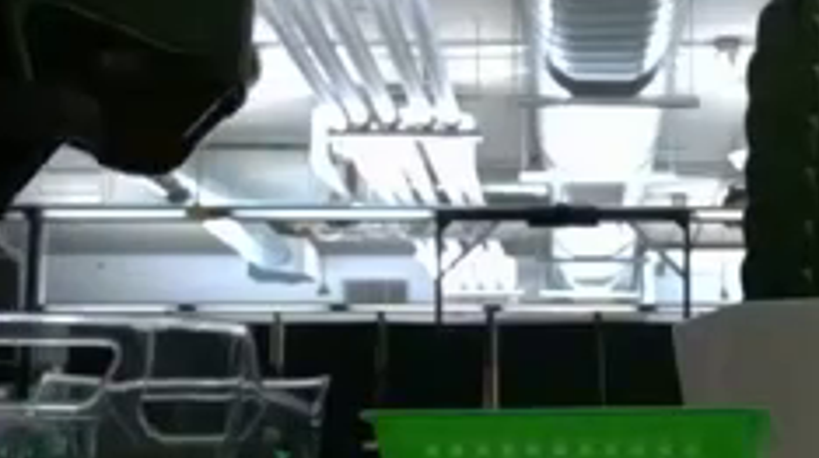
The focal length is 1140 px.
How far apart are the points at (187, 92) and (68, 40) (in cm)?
2.4
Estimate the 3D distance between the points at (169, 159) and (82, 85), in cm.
7.6
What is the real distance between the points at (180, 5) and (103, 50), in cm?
1.8
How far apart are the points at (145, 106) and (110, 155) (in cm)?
1.9
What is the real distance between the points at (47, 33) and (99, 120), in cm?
2.9
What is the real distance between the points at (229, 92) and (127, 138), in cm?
3.2
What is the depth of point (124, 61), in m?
0.222
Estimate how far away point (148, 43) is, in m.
0.218
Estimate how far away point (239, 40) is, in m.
0.226
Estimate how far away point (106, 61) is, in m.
0.222
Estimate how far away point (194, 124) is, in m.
0.242
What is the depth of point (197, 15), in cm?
21.9
